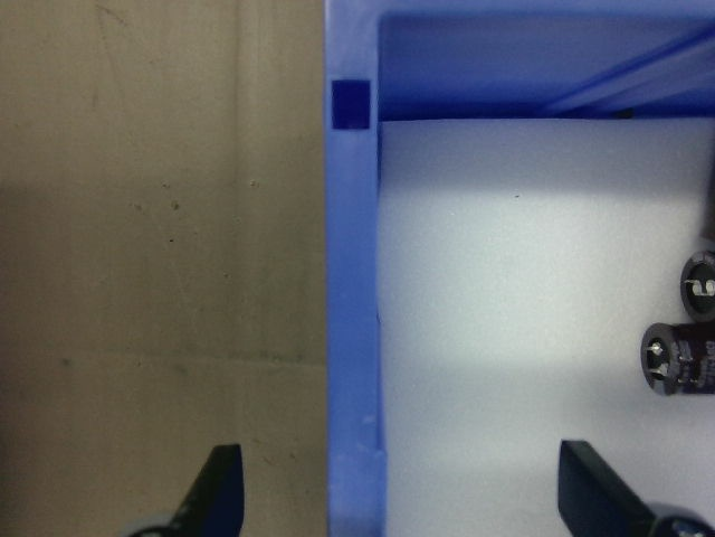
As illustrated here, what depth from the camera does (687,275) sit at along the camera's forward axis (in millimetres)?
229

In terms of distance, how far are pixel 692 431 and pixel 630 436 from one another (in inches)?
1.18

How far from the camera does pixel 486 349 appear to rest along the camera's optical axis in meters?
0.25

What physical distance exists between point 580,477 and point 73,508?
0.27 m

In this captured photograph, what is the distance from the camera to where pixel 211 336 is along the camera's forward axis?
0.859 ft

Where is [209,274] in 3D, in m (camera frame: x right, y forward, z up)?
(-0.076, 0.257, -0.003)

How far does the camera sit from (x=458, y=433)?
25.7 cm

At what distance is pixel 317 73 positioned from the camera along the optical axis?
24.1cm

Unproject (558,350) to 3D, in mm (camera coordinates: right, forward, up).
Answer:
(94, 249, -40)

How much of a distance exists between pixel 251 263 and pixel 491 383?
13.1 cm

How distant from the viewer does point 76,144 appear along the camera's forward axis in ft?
0.81

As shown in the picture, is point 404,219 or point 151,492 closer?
point 404,219

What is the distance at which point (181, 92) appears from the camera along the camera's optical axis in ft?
0.80

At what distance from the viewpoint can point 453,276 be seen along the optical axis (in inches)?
9.60

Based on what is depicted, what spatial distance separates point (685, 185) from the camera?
0.23 metres

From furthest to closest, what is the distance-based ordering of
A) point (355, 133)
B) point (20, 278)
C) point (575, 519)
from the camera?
point (20, 278) → point (575, 519) → point (355, 133)

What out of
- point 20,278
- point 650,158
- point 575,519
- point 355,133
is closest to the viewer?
point 355,133

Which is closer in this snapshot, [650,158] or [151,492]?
[650,158]

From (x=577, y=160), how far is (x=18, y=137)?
263 millimetres

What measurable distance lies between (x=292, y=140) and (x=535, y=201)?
0.12 m

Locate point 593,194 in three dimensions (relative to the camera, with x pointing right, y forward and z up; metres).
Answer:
(0.105, 0.235, 0.033)

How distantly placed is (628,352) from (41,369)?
29.4 centimetres

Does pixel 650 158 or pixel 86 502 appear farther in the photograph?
pixel 86 502
